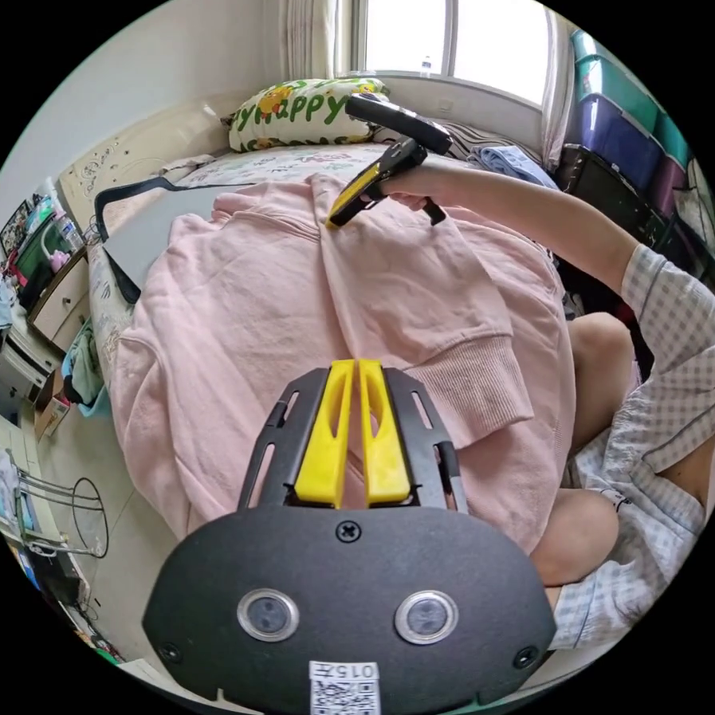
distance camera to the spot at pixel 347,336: 21.5cm
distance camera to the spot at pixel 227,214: 36.8cm
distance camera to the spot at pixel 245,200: 37.1cm
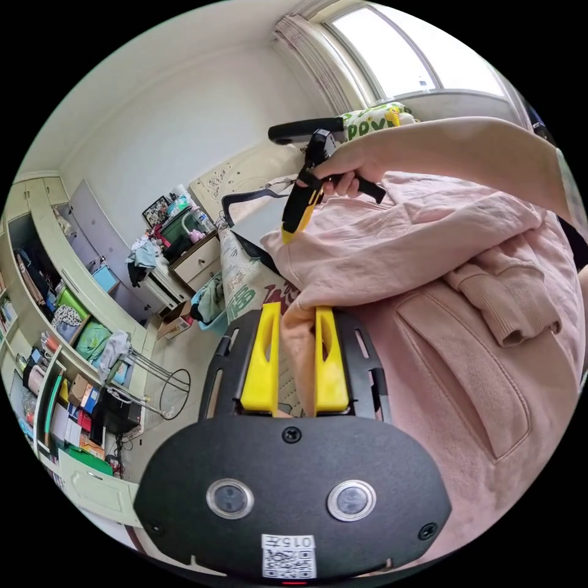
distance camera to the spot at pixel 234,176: 160.2cm
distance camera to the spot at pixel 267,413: 6.0cm
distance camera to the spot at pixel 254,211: 124.8cm
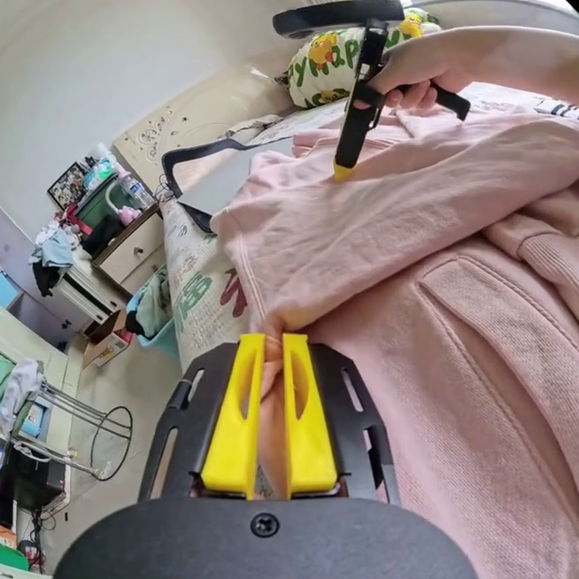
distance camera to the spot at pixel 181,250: 56.9cm
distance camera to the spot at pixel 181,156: 124.7cm
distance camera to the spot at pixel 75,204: 134.7cm
